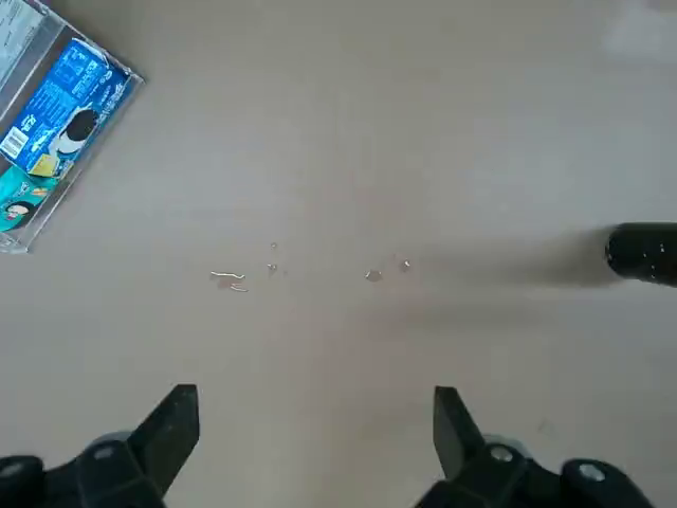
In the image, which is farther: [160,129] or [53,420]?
[53,420]

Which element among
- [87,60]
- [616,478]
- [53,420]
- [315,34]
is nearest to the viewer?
[616,478]

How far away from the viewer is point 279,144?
60.1cm

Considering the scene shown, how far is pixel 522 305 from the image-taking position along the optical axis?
632mm

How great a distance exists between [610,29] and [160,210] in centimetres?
71.2

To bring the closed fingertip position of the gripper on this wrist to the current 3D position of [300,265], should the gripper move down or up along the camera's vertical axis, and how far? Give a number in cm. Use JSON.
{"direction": "up", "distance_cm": 4.3}

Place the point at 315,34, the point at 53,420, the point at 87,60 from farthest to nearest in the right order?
the point at 53,420 → the point at 315,34 → the point at 87,60

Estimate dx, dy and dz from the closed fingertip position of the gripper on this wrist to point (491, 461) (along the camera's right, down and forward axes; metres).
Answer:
(0.043, -0.004, -0.063)

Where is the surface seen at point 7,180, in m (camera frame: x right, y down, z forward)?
(-0.434, -0.104, 0.531)

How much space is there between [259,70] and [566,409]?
2.305 feet

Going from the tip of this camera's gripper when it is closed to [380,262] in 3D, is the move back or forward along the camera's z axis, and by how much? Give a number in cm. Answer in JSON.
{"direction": "forward", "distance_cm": 46.5}

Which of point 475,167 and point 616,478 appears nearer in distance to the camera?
point 616,478

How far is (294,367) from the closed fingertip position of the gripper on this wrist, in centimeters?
49.6

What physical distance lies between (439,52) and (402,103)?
90 millimetres

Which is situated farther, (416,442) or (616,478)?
(416,442)

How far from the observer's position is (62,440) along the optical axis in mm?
638

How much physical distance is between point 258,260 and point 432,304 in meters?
0.271

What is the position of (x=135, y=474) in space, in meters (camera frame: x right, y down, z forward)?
(-0.041, 0.043, 0.082)

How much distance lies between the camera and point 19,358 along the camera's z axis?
0.623 m

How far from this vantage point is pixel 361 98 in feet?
1.959

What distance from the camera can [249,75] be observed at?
59.0 cm

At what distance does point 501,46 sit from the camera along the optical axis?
1.947 ft

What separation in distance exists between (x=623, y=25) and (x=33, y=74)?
81.1cm

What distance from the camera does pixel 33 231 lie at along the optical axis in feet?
1.971

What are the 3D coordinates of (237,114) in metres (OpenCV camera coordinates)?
(-0.150, -0.211, 0.595)

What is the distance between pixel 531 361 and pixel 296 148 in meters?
0.488

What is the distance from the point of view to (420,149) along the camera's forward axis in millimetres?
606
